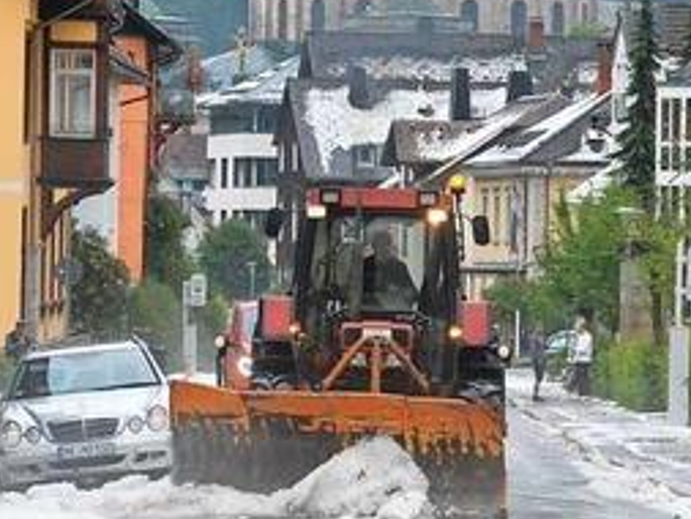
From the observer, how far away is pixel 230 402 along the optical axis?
35375mm

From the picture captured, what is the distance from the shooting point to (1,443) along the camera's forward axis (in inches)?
1530

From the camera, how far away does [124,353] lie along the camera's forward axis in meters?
41.5

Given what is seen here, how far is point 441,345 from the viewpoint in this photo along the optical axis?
37993 millimetres

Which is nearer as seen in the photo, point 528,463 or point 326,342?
point 326,342

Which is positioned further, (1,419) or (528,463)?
(528,463)

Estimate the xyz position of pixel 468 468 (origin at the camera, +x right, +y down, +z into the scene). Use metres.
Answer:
(0.85, 1.44, 34.13)

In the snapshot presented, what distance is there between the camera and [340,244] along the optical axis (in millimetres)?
38413

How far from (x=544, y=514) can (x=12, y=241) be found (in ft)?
132

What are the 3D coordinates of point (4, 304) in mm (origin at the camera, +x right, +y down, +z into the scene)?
(-5235, 691, 75845)

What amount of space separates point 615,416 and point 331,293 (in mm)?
37296

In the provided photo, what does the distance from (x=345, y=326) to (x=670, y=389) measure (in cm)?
3114

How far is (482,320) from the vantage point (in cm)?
3865

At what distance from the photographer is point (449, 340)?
3805cm

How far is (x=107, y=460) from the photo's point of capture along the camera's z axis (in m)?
39.5

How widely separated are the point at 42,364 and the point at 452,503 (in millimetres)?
7830

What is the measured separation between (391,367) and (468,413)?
3.45 meters

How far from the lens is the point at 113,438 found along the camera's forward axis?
3957 centimetres

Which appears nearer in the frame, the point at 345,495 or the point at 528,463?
the point at 345,495

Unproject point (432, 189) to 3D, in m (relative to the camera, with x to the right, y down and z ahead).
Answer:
(0.70, -0.56, 39.78)

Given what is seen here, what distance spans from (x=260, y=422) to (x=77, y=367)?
20.4ft
